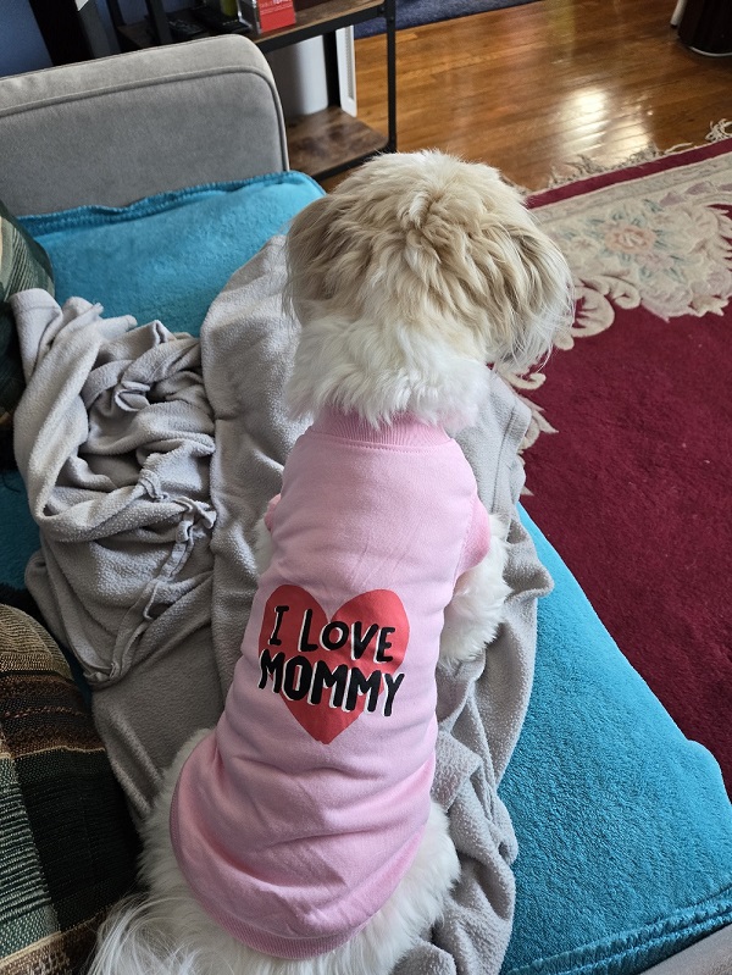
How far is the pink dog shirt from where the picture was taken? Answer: 52.1cm
